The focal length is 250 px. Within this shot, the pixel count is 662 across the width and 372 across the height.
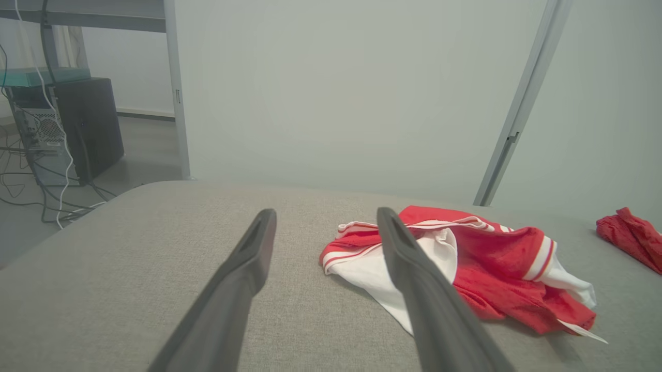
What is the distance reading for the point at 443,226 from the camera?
272mm

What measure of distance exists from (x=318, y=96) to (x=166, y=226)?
52.6cm

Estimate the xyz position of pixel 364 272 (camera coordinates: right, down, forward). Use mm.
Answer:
(36, 78, 266)

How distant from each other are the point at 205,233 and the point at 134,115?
2.892m

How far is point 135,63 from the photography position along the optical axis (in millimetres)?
2247

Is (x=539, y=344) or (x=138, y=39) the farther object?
(x=138, y=39)

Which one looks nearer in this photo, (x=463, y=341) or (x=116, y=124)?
(x=463, y=341)

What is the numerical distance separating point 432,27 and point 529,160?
527 millimetres

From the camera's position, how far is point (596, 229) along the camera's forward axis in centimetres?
48.6

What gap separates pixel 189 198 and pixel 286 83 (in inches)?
16.82

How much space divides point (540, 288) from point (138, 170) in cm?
180.7

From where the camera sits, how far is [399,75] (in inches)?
27.23

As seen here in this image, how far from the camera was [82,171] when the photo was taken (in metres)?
1.160

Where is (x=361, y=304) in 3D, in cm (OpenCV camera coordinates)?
(3.3, 10.9, 25.9)

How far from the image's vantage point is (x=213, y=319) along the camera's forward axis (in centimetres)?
6.1

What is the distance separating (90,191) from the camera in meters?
1.156

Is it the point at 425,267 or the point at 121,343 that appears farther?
the point at 121,343

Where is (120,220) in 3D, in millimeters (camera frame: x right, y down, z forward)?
(-300, 33, 359)

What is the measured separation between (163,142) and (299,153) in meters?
1.674

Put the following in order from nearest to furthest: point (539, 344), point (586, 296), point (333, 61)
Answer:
1. point (539, 344)
2. point (586, 296)
3. point (333, 61)

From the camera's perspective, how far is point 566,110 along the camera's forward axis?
73.4 centimetres

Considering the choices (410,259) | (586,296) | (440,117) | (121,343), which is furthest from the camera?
(440,117)

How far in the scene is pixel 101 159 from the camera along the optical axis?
131.2cm
